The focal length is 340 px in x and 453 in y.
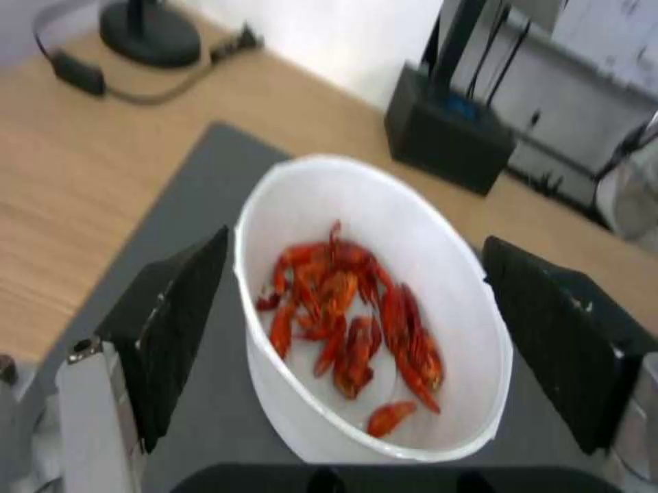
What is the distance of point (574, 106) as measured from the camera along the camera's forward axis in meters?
2.79

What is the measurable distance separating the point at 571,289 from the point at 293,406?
16.2 cm

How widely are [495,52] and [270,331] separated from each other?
9.891 ft

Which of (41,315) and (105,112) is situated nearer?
(41,315)

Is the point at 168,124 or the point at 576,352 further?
the point at 168,124

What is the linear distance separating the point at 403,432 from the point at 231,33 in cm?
63.7

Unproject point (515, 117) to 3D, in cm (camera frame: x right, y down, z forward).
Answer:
(164.1, -86.1, 290.2)

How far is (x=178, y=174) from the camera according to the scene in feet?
1.29

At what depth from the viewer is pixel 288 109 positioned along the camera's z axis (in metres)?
0.59

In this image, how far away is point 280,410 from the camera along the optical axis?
0.23 metres

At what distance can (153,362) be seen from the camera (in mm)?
81

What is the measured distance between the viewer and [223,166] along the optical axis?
0.43 m

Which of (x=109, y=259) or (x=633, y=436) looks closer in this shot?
(x=633, y=436)

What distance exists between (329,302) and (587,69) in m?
3.30

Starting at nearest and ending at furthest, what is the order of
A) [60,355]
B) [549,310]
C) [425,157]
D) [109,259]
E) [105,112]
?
[549,310] → [60,355] → [109,259] → [105,112] → [425,157]

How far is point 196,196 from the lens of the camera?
0.39 m

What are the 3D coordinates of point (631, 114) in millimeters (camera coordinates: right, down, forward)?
(2512, -836, 2738)

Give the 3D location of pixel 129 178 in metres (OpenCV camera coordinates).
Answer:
(-0.219, -0.058, 0.367)

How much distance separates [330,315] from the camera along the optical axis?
1.037ft

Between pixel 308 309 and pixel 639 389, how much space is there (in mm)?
266

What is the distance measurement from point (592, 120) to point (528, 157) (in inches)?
20.43

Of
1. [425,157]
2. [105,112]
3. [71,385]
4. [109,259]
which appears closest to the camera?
[71,385]

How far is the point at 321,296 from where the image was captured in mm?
326
